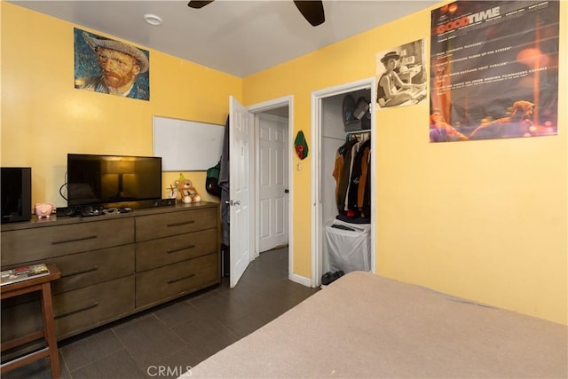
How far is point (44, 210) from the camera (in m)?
1.938
